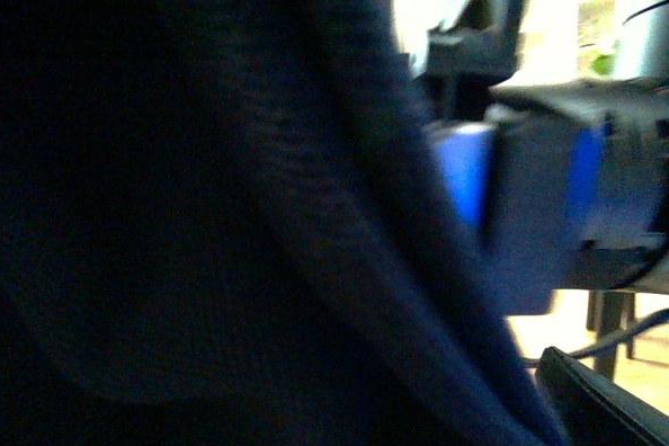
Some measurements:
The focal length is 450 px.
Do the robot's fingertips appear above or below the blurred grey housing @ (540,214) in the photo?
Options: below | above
below
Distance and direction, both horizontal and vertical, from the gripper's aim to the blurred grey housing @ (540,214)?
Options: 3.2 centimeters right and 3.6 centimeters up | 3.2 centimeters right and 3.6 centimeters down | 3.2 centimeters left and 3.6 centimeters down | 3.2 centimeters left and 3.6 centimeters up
3.2 centimeters right and 3.6 centimeters up
